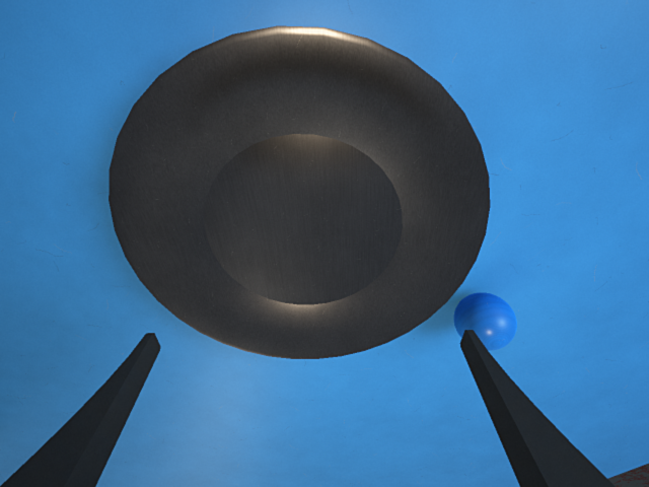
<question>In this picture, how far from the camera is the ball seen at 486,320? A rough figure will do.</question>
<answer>approx. 20 centimetres</answer>
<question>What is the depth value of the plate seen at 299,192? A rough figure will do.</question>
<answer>approx. 18 centimetres</answer>
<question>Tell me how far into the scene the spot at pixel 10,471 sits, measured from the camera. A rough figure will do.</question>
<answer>approx. 38 centimetres</answer>
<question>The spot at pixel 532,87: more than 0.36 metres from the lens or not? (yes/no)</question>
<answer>no</answer>
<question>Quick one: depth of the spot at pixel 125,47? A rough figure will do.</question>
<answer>approx. 14 centimetres</answer>
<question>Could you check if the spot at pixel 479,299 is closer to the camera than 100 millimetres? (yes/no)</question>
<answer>no</answer>
